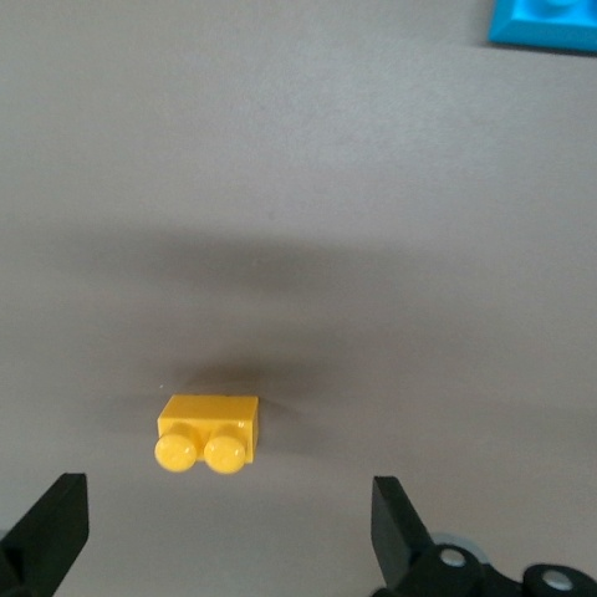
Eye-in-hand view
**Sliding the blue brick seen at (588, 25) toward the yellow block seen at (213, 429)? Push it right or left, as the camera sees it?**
Left.

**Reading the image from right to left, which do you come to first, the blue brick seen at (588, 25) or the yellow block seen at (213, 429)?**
The blue brick.

